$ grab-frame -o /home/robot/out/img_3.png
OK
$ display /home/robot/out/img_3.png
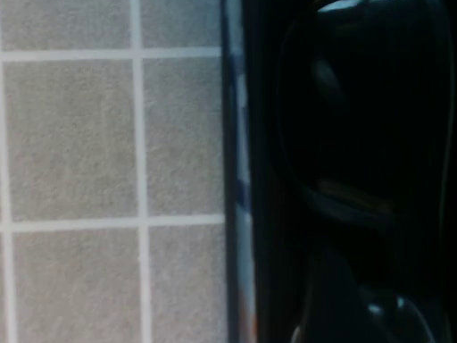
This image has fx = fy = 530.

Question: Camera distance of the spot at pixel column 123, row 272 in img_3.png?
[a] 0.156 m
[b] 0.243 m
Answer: a

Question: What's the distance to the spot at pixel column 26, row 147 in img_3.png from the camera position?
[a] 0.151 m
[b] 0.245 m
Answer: a

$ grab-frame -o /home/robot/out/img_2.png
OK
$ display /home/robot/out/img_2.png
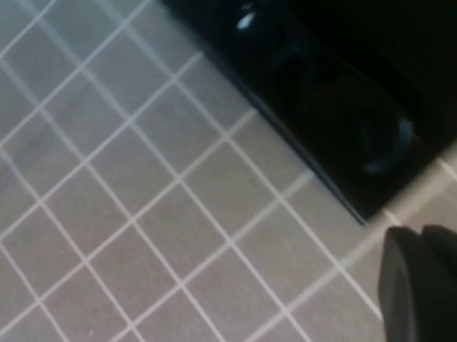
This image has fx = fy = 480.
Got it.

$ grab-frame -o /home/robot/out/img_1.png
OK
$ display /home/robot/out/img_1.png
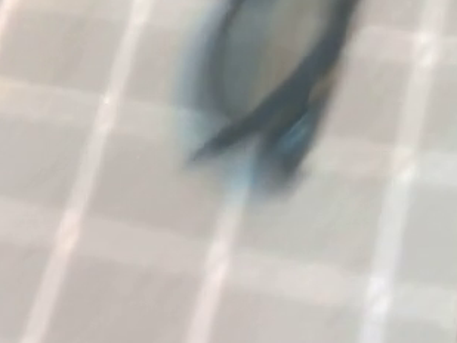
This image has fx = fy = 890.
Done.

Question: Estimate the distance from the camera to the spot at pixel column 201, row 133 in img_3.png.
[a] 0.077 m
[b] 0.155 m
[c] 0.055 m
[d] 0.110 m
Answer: b

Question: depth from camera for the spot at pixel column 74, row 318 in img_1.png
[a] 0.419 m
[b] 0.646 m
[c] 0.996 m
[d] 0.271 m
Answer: d

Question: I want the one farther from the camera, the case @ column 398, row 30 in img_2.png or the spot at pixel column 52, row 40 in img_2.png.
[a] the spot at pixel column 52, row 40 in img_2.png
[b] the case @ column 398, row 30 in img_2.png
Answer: a

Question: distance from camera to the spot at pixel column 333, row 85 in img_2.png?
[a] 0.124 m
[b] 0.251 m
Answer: b

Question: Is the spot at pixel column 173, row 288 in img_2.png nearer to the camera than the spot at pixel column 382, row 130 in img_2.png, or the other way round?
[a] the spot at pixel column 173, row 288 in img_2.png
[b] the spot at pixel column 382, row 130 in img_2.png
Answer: b

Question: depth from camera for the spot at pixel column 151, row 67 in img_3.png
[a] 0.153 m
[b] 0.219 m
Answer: a

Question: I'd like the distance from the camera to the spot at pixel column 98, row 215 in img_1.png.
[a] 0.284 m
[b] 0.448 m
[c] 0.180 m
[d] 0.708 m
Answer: a

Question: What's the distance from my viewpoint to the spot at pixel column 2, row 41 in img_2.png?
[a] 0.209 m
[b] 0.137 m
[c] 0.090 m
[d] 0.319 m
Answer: d

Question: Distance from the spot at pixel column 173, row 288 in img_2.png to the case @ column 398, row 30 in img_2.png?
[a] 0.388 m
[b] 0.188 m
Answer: b

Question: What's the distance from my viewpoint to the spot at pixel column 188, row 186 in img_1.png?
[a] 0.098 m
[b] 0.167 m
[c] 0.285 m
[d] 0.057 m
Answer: c

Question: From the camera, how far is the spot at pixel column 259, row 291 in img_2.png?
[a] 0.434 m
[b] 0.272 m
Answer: b

